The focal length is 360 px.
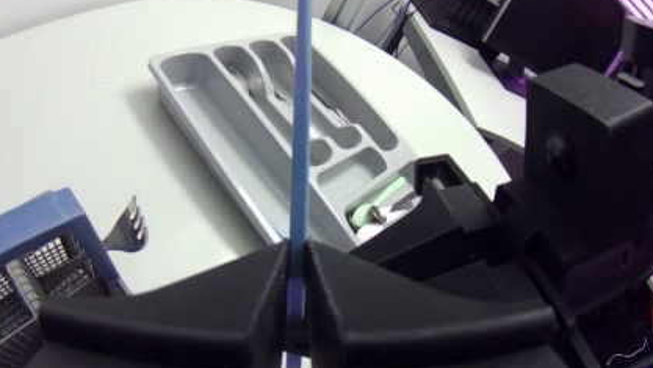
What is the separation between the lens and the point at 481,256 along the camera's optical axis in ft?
0.418

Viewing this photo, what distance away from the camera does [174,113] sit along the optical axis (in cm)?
40.5

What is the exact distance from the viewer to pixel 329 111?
1.725 ft

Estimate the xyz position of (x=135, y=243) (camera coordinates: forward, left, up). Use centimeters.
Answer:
(17.5, 10.5, -3.5)

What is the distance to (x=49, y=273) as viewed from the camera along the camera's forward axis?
19.6 cm

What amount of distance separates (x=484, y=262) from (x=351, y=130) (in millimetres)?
407

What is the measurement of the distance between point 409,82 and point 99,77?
2.034 ft

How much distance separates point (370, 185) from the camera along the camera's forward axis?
1.463 feet

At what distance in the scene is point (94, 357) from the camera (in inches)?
1.47

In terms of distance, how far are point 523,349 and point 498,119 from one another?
969 mm

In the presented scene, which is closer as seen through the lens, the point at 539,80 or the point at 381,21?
the point at 539,80

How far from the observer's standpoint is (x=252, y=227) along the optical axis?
386 millimetres

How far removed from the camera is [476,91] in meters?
0.923

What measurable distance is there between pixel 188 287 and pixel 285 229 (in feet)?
1.130

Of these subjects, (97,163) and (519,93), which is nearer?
(97,163)

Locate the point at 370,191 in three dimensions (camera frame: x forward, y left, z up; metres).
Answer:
(0.452, -0.056, -0.010)

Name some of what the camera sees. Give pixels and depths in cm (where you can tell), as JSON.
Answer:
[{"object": "organizer", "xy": [251, 90]}, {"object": "basket", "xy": [16, 277], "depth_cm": 16.3}, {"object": "fork", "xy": [127, 229], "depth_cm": 17.2}]

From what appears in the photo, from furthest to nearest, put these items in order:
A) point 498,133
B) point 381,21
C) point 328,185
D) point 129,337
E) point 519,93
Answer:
point 381,21 → point 519,93 → point 498,133 → point 328,185 → point 129,337
